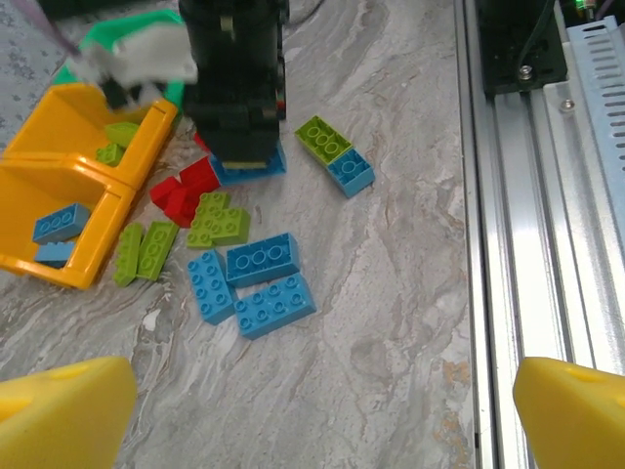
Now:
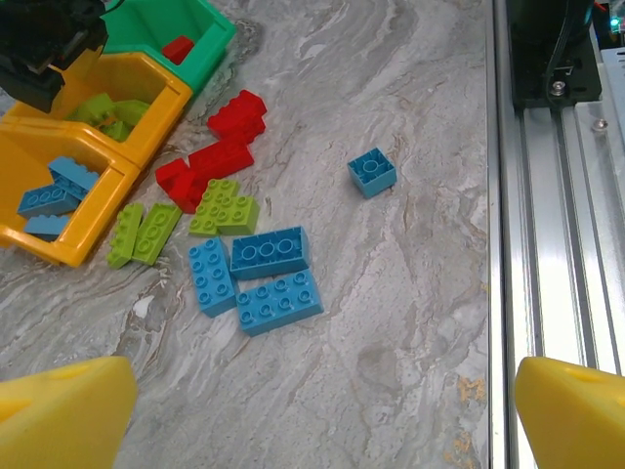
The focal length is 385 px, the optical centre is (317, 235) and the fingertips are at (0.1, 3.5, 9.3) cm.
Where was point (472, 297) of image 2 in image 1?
[453, 285]
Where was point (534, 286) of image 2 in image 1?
[511, 270]
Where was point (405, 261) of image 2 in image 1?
[389, 256]
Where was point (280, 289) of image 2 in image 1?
[274, 294]
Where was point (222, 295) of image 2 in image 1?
[221, 304]
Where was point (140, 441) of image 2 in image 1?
[160, 444]
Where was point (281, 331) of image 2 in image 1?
[279, 333]
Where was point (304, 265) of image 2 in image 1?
[294, 269]
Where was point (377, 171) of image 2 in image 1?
[355, 171]
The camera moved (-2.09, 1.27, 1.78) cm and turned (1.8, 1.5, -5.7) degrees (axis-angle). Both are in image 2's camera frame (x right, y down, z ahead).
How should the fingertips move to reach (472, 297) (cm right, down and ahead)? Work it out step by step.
Same point in image 1: (453, 285)
Lens distortion: small
With the camera's turn undone = (453, 285) rotated by (-1.8, -1.5, 5.7) degrees = (436, 310)
Parallax in x = 436 - 472 = -36 px
Pixels from centre = 436 - 317 = 119 px
Depth = (focal length * move right - pixels from centre * move ahead) / parallax = (385 * (-2.09) - 119 * 1.78) / (-36) = (-804.65 - 211.82) / (-36) = -1016.47 / (-36) = 28.2 cm
Right of the camera = (x - centre x) * depth / focal length = (472 - 317) * 28.2 / 385 = 11.4 cm
Down from the camera = (y - centre y) * depth / focal length = (297 - 235) * 28.2 / 385 = 4.5 cm
From the fingertips = (right, down, depth) - fingertips = (11.4, 4.5, 28.2) - (0.1, 3.5, 9.3) = (11.3, 1.0, 18.9) cm
Between the fingers? no
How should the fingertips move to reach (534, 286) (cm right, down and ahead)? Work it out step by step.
Same point in image 1: (511, 270)
Lens distortion: small
With the camera's turn undone = (511, 270) rotated by (-1.8, -1.5, 5.7) degrees = (494, 300)
Parallax in x = 494 - 534 = -40 px
Pixels from centre = 494 - 317 = 177 px
Depth = (focal length * move right - pixels from centre * move ahead) / parallax = (385 * (-2.09) - 177 * 1.78) / (-40) = (-804.65 - 315.06) / (-40) = -1119.71 / (-40) = 28.0 cm
Right of the camera: about 16.0 cm
Down from the camera: about 3.8 cm
From the fingertips = (right, down, depth) - fingertips = (16.0, 3.8, 28.0) - (0.1, 3.5, 9.3) = (15.9, 0.3, 18.7) cm
Between the fingers? no
